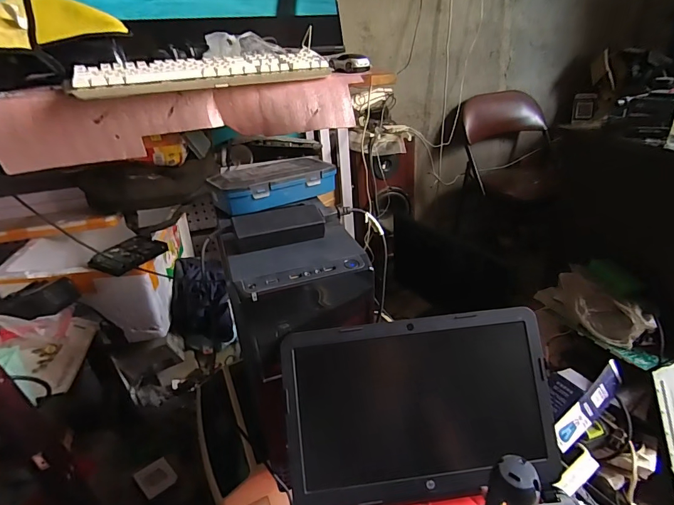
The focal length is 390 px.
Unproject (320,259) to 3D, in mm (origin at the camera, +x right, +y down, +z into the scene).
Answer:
(-20, 9, 527)

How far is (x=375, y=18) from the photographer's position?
1.261 metres

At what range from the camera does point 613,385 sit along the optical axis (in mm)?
705

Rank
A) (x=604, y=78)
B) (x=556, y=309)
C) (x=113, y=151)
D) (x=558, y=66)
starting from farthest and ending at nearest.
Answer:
(x=558, y=66), (x=604, y=78), (x=556, y=309), (x=113, y=151)

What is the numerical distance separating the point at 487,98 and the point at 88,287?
4.506 feet

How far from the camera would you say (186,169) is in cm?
115.4

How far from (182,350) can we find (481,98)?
132.3cm

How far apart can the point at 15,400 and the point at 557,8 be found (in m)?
1.643

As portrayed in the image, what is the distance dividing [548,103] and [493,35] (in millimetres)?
347

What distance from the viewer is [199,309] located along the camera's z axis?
1.150 meters

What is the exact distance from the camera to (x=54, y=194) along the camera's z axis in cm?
112.1

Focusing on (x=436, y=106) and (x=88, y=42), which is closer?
(x=88, y=42)

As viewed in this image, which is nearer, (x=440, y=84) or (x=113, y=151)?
(x=113, y=151)

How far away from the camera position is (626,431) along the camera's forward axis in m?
0.686

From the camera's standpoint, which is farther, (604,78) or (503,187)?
(503,187)

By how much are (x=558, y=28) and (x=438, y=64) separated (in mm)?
402

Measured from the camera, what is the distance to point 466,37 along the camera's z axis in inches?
49.83

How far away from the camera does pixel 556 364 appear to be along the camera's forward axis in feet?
2.791

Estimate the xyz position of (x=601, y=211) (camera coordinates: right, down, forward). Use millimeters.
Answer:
(610, -94, 832)

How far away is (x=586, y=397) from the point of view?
0.696m

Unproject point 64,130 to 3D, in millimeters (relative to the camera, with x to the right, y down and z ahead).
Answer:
(-432, -197, 664)

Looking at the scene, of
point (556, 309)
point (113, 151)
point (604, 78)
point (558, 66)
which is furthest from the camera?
point (558, 66)

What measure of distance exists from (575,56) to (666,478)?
4.164 feet
